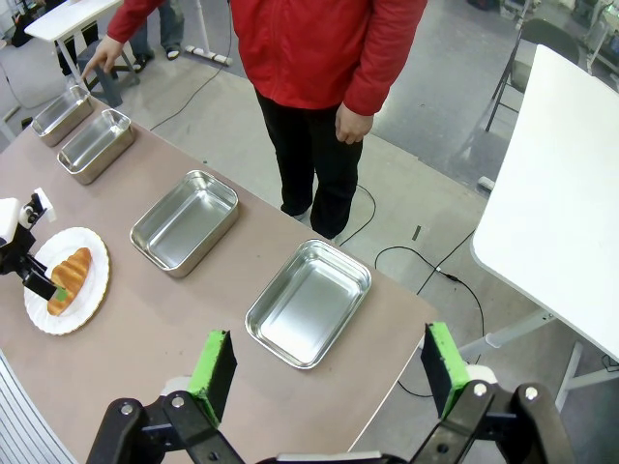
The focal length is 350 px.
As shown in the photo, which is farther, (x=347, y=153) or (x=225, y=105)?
(x=225, y=105)

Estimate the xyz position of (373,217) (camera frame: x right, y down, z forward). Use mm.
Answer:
(308, -106, 1673)

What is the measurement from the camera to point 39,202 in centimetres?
41.6

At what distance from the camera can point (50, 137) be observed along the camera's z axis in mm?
715

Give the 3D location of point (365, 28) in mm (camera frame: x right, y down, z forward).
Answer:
(107, -412, 593)

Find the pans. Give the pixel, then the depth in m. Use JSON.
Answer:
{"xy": [309, 303], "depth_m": 0.560}

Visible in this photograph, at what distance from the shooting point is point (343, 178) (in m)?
1.157

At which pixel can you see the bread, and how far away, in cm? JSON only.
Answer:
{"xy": [70, 278], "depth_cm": 53.0}

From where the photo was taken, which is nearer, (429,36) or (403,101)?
(403,101)

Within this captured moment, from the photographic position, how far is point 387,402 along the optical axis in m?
1.281

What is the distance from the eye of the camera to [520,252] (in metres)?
0.609

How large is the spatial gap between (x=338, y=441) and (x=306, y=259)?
293 millimetres

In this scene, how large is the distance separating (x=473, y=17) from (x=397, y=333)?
364.1 centimetres

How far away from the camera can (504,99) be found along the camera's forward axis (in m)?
2.149

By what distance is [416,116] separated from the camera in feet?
6.648

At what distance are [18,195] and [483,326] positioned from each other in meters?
1.762

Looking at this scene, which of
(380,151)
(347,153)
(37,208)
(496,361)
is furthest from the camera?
(380,151)

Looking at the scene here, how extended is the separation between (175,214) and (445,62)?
2541 millimetres

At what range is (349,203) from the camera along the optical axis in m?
1.356
